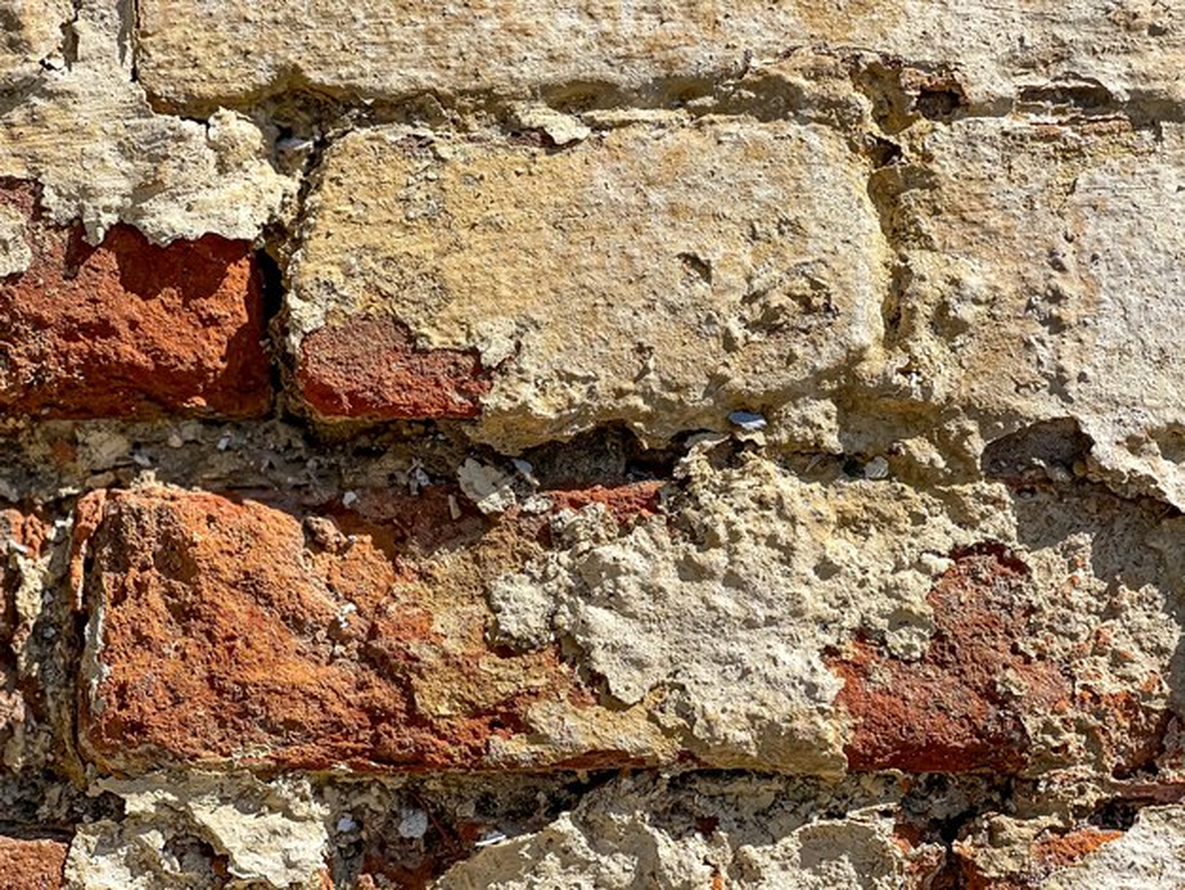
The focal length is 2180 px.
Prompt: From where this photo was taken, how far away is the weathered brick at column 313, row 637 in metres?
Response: Approx. 0.465 m

